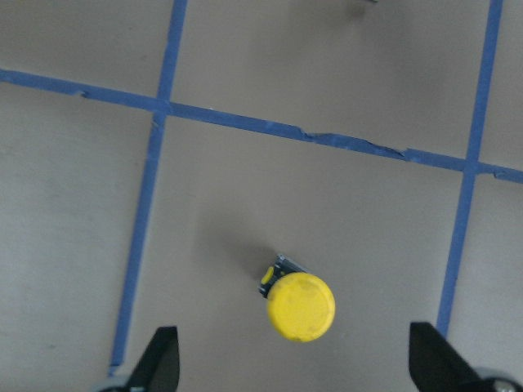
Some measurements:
The separation between the fingertips and the yellow cap at x=300, y=305 measures 2 in.
